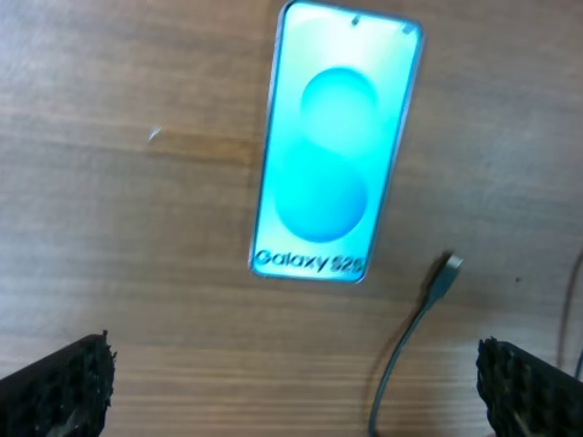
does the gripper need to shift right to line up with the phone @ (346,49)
yes
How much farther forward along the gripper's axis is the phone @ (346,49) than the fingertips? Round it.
14cm
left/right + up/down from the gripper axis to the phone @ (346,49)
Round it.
right: 2cm, up: 6cm
